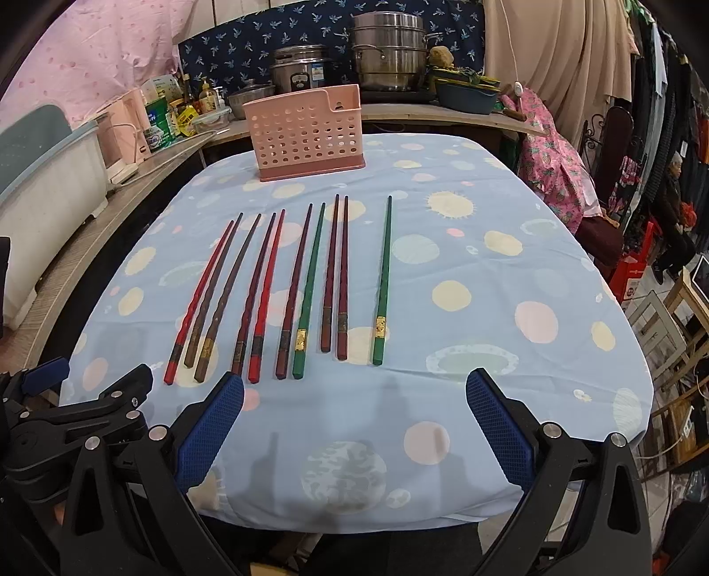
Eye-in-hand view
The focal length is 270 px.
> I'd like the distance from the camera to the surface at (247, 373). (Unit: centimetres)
19.5 centimetres.
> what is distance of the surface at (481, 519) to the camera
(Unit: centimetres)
11.3 centimetres.
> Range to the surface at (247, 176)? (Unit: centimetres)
45.5 centimetres.
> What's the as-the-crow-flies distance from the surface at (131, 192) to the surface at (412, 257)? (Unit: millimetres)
527 millimetres.
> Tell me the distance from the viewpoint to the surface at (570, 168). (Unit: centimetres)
71.6 centimetres.
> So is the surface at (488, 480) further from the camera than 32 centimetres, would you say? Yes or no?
No.
